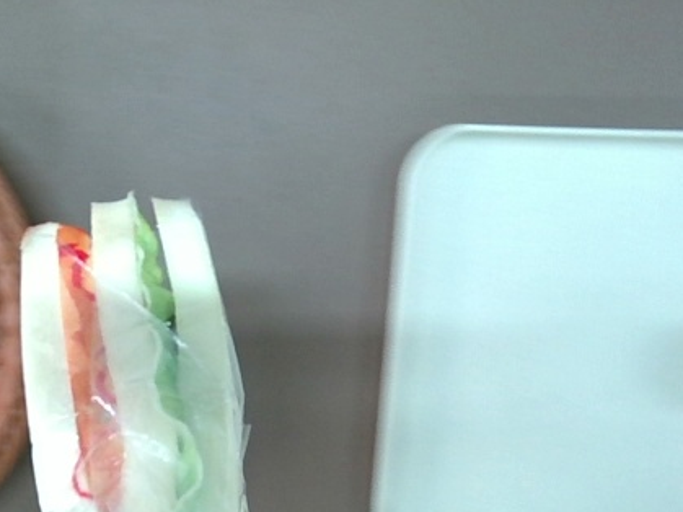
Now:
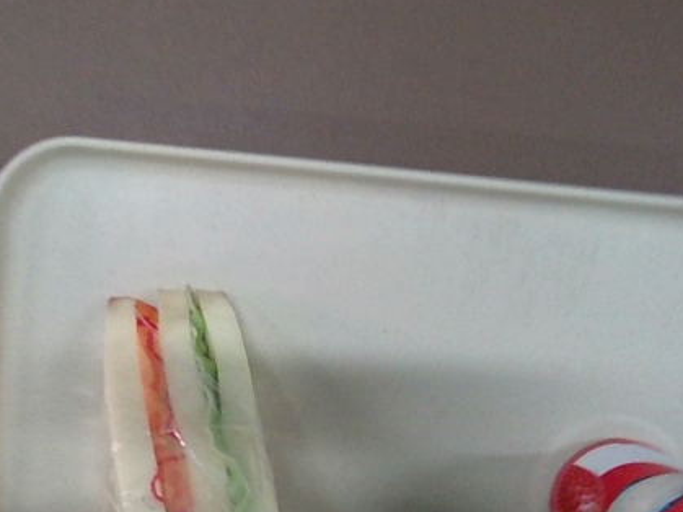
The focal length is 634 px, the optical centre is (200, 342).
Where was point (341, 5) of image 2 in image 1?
[636, 14]
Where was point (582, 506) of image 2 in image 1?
out of view
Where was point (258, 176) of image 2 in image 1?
[576, 137]
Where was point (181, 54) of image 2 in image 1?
[524, 56]
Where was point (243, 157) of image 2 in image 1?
[573, 124]
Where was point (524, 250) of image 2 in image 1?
out of view
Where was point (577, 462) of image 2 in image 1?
out of view
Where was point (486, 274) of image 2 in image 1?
out of view
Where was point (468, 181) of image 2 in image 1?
out of view
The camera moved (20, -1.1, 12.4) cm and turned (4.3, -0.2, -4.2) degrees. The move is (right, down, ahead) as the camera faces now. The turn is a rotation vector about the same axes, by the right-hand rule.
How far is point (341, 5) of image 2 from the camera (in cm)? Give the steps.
Same point in image 1: (636, 14)
Lens distortion: small
With the camera's turn undone = (636, 14) rotated by (-4.3, 0.2, 4.2) degrees = (645, 103)
Parallax in x = 645 − 341 = 304 px
Pixels from centre = 645 − 200 = 445 px
Depth = (focal length × move right − pixels from centre × move ahead) / parallax = (634 × 20 − 445 × 12.4) / 304 = (12680 − 5518) / 304 = 7162 / 304 = 23.6 cm
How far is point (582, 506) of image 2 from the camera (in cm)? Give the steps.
Same point in image 1: out of view, so can't triangulate
Depth ≈ 22.9 cm
